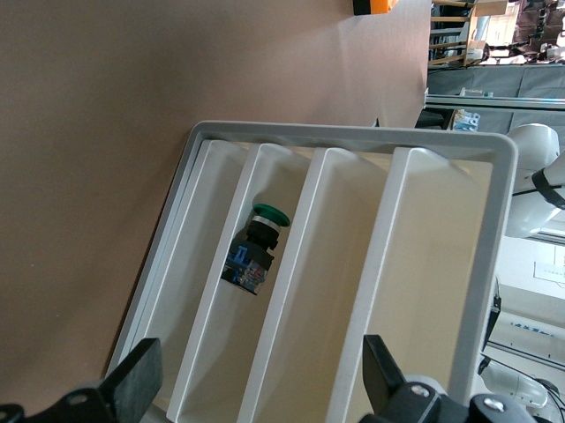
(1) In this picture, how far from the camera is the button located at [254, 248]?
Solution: 304 mm.
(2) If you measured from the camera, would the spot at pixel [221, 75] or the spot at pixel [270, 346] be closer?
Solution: The spot at pixel [270, 346].
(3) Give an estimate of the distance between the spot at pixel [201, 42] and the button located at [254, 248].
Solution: 221 mm.
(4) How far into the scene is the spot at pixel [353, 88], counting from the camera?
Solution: 719 mm.
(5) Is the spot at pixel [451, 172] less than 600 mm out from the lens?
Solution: Yes.
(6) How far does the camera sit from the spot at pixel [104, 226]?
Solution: 296 mm.
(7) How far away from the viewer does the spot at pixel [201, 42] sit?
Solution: 350 mm.
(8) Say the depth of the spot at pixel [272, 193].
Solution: 332 mm.
